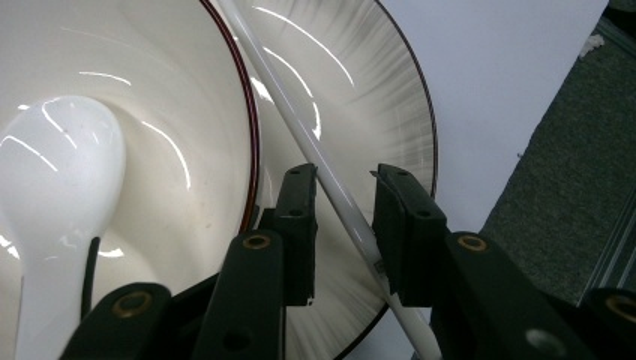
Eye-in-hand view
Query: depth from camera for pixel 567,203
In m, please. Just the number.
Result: 0.837
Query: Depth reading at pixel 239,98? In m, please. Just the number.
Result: 0.145
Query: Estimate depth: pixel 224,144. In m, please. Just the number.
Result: 0.143
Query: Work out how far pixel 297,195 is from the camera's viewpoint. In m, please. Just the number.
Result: 0.085
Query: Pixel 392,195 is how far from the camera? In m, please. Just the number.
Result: 0.086
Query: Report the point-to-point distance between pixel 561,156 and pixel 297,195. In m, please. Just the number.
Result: 1.010
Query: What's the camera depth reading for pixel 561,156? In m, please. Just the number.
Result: 0.855
